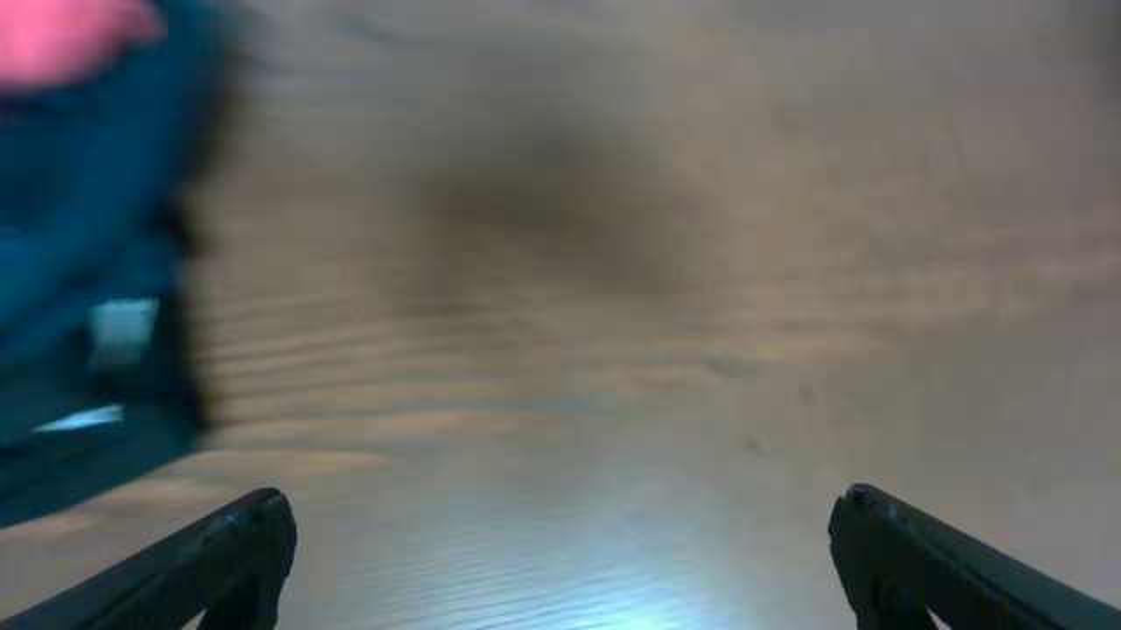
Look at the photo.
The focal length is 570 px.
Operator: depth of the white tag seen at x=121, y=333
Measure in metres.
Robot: 0.257
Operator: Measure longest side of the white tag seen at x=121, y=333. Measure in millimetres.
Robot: 32
